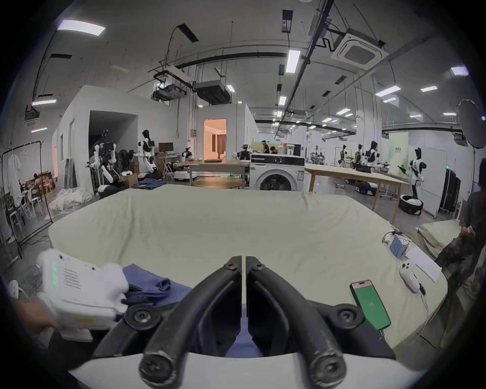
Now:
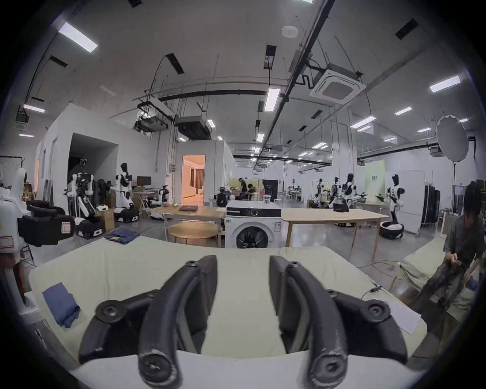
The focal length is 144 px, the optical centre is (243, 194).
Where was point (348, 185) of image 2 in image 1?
[372, 152]
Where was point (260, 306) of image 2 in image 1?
[286, 228]
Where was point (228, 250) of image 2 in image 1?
[253, 190]
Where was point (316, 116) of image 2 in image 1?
[339, 82]
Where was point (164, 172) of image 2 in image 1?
[185, 138]
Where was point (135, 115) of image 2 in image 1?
[151, 86]
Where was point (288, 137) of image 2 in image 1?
[311, 102]
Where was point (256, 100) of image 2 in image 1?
[276, 64]
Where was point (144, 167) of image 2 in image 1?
[165, 134]
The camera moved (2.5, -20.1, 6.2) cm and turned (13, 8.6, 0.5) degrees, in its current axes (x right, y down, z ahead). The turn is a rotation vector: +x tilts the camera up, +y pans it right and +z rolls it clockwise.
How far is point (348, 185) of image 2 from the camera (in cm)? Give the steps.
In image 1: (372, 152)
Lens distortion: too large to triangulate
Depth by eye ≈ 339.8 cm
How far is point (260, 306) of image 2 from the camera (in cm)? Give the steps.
In image 1: (286, 228)
Lens distortion: too large to triangulate
Depth by eye ≈ 48.1 cm
